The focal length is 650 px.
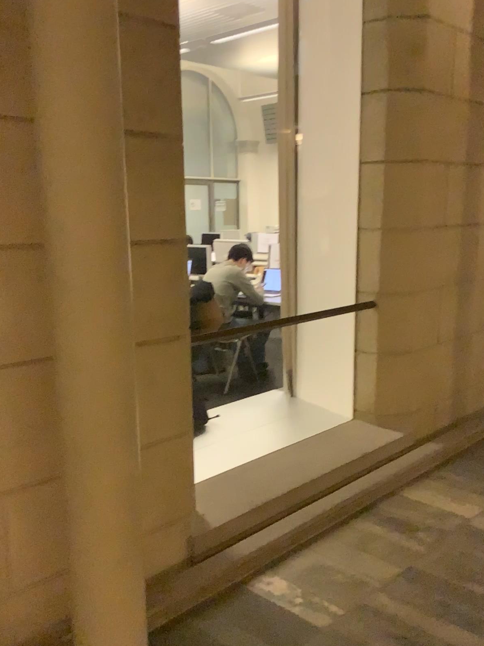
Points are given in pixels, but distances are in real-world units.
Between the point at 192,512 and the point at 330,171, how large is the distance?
7.90 ft

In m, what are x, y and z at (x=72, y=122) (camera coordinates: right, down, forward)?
(-0.41, -0.48, 1.59)

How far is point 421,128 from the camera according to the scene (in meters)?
3.85

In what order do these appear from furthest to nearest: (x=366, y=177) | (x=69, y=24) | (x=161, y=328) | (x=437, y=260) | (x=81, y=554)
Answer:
(x=437, y=260), (x=366, y=177), (x=161, y=328), (x=81, y=554), (x=69, y=24)

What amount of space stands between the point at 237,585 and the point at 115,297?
1.44 meters

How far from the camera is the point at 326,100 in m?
4.17

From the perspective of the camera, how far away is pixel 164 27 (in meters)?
2.39

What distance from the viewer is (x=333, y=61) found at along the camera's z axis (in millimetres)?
4093

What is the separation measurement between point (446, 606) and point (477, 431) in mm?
2079

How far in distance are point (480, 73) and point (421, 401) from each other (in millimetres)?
2193

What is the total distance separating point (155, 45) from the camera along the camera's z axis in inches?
93.7

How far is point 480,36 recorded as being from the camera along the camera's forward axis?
14.0 ft

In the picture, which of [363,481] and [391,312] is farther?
[391,312]

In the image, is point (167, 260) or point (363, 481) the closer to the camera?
point (167, 260)

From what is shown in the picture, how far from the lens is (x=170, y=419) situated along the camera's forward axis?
2.62 metres

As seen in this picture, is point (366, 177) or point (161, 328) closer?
point (161, 328)

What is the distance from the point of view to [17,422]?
2.20m

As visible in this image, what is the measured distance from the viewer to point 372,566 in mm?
2707

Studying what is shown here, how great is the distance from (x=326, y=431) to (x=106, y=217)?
2.67m

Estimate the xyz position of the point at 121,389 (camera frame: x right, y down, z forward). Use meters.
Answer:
(-0.33, 0.18, 1.79)

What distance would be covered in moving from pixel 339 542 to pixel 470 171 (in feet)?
8.96

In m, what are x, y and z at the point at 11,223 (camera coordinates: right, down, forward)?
(-0.73, -0.31, 2.09)

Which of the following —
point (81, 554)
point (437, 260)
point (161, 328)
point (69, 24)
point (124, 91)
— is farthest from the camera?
point (437, 260)
